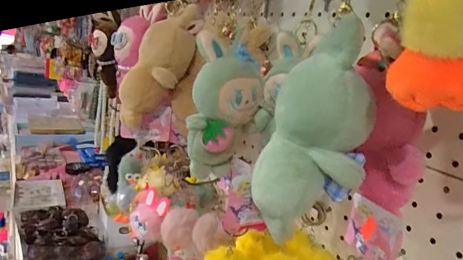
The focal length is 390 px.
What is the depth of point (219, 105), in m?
0.389
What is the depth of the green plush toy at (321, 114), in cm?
27.7
